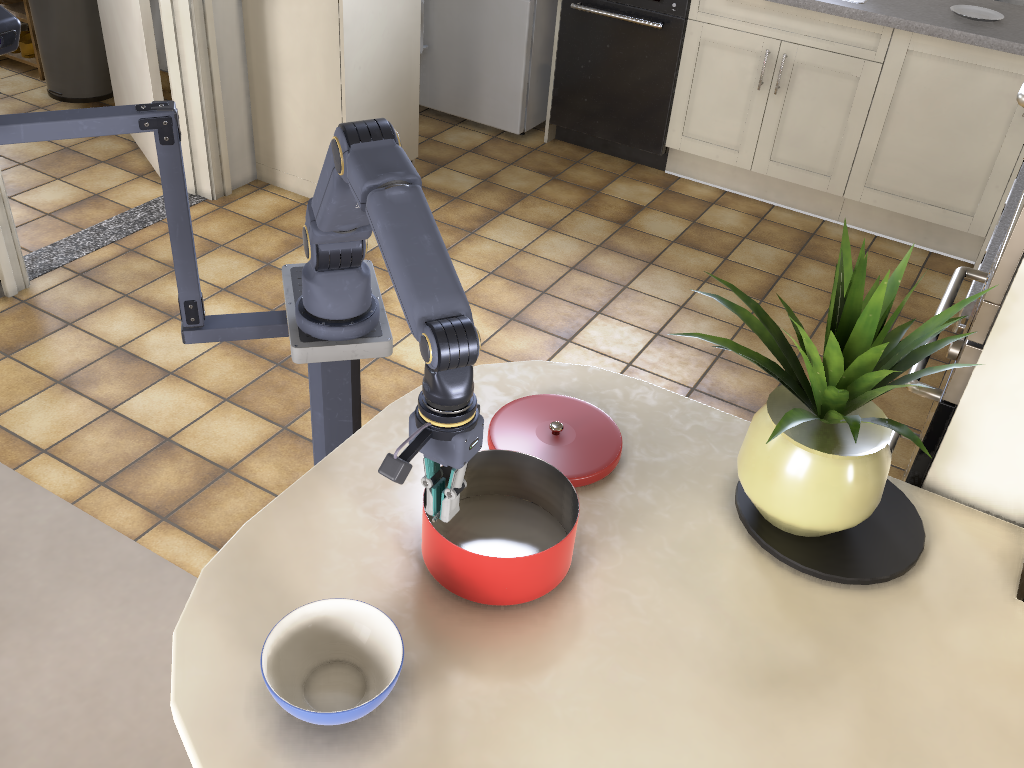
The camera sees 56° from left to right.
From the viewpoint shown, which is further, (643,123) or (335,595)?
(643,123)

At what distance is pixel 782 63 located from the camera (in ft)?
12.888

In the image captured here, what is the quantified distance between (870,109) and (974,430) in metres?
2.920

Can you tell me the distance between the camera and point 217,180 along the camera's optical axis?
3.946 meters

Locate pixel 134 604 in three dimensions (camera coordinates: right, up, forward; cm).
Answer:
(-89.4, -52.2, 226.9)

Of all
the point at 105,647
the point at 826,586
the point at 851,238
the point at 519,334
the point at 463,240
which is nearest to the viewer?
the point at 826,586

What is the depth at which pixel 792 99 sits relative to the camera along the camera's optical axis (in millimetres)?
4029

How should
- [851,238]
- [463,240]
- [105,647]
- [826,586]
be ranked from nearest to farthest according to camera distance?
1. [826,586]
2. [105,647]
3. [463,240]
4. [851,238]

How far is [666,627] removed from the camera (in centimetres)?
116.2

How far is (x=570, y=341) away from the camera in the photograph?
3.323m

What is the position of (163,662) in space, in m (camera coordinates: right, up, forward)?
(-0.781, -0.624, 2.146)

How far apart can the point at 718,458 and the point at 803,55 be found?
9.880 ft

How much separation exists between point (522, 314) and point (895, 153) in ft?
5.739

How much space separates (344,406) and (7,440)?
1475 millimetres

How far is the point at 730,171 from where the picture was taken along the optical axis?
438.6 centimetres

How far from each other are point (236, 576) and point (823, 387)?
759 millimetres

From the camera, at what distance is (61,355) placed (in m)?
3.036

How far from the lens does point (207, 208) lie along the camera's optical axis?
12.832 ft

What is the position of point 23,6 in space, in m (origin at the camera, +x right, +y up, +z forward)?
(-2.497, 1.930, 4.898)

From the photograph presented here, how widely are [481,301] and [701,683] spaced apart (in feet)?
8.191

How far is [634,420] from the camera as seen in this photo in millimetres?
1487

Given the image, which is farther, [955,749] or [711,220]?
[711,220]

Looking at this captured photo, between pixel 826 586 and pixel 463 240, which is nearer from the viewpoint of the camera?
pixel 826 586
